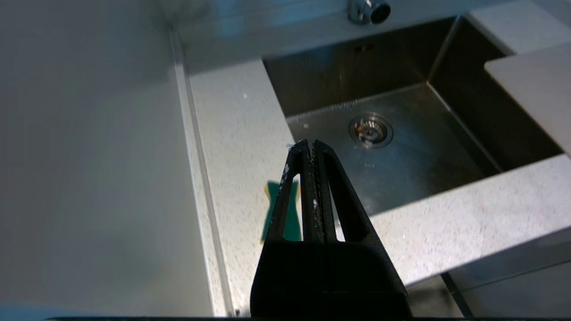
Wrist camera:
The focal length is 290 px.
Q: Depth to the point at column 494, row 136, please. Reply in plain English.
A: I'd say 0.648 metres.
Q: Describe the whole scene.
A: A black gripper reaches over a pale speckled counter with a dark metal sink set into it. A green item with yellowish edges lies beside the sink, partly hidden by the gripper. A plain grey surface fills the left side, and part of a faucet shows at the top.
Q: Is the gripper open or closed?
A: The gripper is closed, with its fingers together.
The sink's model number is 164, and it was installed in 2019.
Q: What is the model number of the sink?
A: The sink's model number is 164.
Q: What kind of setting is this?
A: A counter with a sink
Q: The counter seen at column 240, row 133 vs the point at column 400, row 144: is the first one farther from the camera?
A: No
